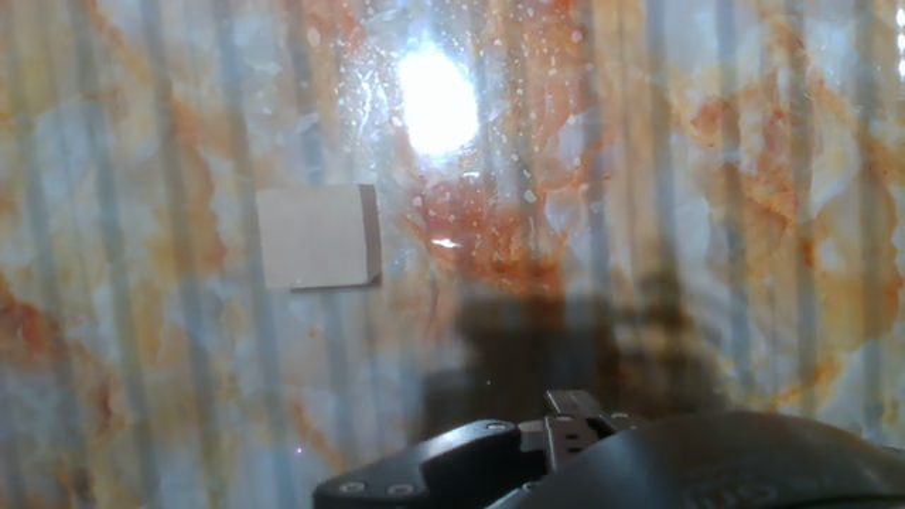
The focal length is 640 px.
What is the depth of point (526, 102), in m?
0.414
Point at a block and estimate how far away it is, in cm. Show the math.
Position in the image: (318, 224)
Opposite edges: (316, 187), (323, 287)
Span in pixels = √((323 − 316)² + (287 − 187)²) = 100 px
Physical span ≈ 5.7 cm
Depth = focal length × physical span ÷ span in pixels = 640 × 5.7 ÷ 100 = 36.5 cm
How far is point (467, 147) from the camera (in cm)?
41.6
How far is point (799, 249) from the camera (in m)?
0.428
